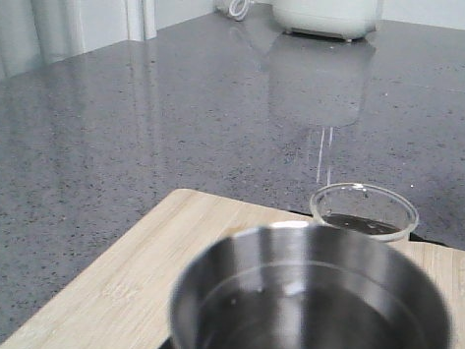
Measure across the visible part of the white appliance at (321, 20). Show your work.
Physical size ≈ 19.7 cm
Edge pixels: (276, 20), (377, 20)
Size in pixels = 377 - 276 = 101 px
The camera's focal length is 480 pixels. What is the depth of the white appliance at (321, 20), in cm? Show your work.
Depth = focal length × physical size / size in pixels = 480 × 19.7 / 101 = 93.6 cm
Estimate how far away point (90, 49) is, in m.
0.719
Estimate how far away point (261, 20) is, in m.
1.080
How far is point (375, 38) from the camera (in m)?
1.020
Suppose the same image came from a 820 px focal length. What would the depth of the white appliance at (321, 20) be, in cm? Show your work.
Depth = focal length × physical size / size in pixels = 820 × 19.7 / 101 = 159.9 cm
